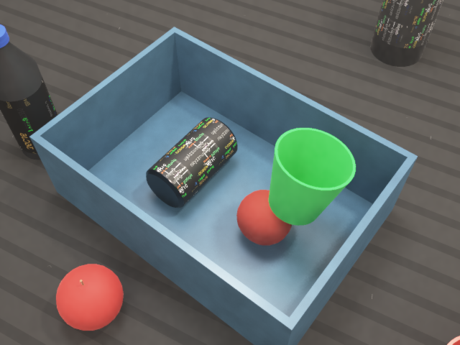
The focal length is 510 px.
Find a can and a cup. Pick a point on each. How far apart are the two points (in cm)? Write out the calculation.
Can: at (192, 162), depth ≈ 66.4 cm
Cup: at (310, 167), depth ≈ 62.1 cm
Offset in the image plane ≈ 14.6 cm
Depth offset = 66.4 − 62.1 = 4.3 cm
Total distance = √(offset in the image plane² + depth offset²) = √(14.6² + 4.3²) = 15.2 cm
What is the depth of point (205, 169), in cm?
67.4
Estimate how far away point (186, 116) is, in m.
0.794
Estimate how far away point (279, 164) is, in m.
0.544
